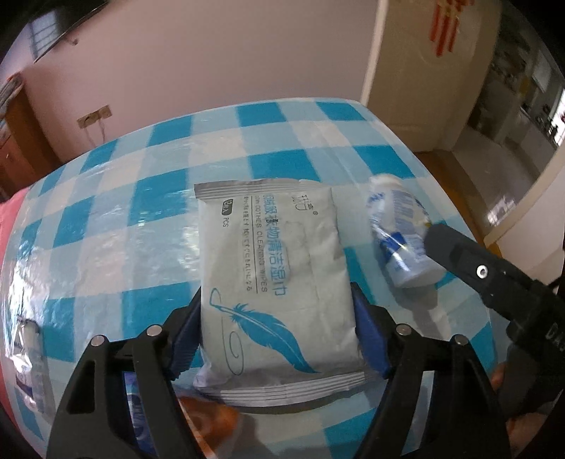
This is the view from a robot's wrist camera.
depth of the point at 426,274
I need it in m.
roughly 0.108m
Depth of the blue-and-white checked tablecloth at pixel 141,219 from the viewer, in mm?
roughly 152mm
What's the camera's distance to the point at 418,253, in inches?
roughly 4.3in
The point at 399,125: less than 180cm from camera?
yep
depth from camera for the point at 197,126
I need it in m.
roughly 0.224m
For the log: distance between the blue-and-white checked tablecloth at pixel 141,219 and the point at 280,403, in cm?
roughly 16.3cm
